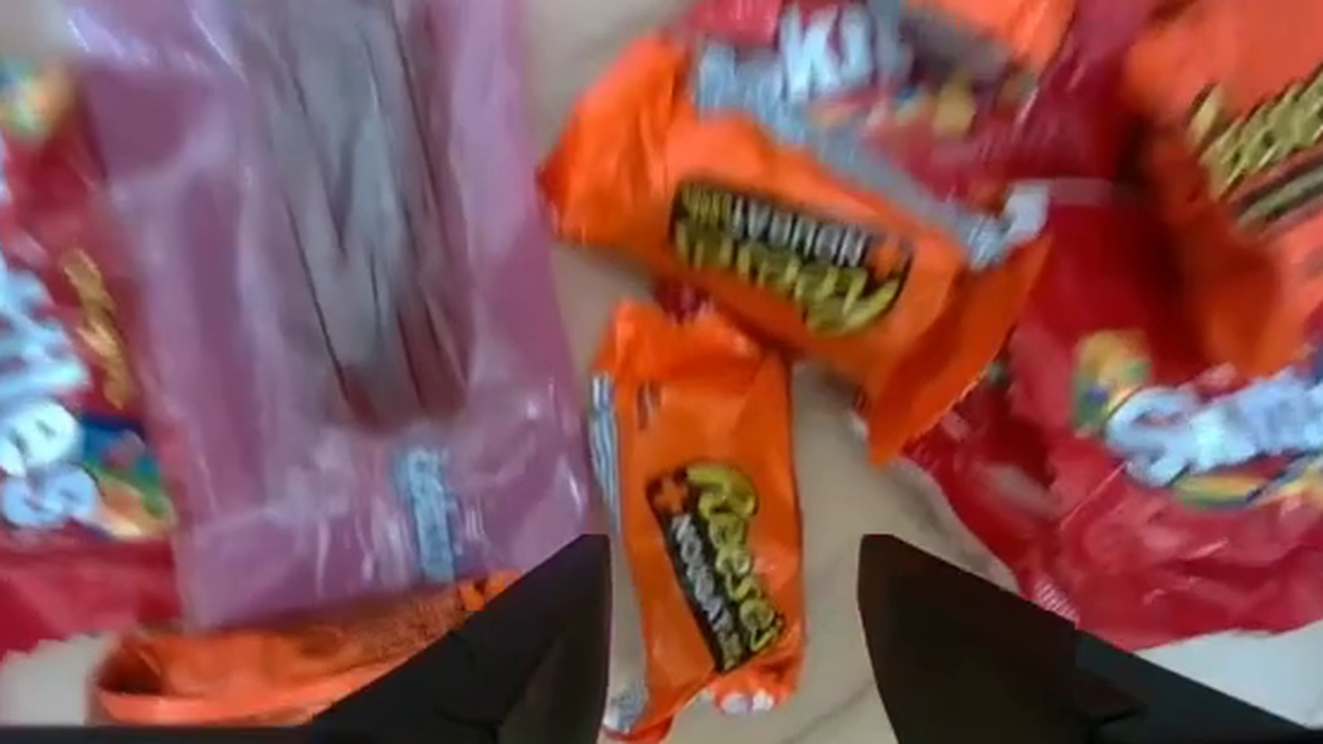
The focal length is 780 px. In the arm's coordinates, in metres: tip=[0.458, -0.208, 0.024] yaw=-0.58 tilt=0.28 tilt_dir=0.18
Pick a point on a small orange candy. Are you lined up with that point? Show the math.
Small orange candy: pixel (704, 537)
Spot straight below the gripper: (721, 556)
Error right in the image ≈ -0.003 m
Error up in the image ≈ 0.003 m
Image right, in the arm's axes = (cos(yaw), sin(yaw)) = (cos(-0.58), sin(-0.58)) = (0.836, -0.548)
Image up, in the arm's axes = (-sin(yaw), cos(yaw)) = (0.548, 0.836)
Move = error right · image right + error up · image up = -0.003 · (0.836, -0.548) + 0.003 · (0.548, 0.836) = (-0.001, 0.004) m
Target = tip + move = (0.458, -0.208) + (-0.001, 0.004) = (0.457, -0.204) m
Distance to move = √((-0.001)² + 0.004²) = 0.004 m
Lined up (within 0.02 m)? 0.004 < 0.02, so yes
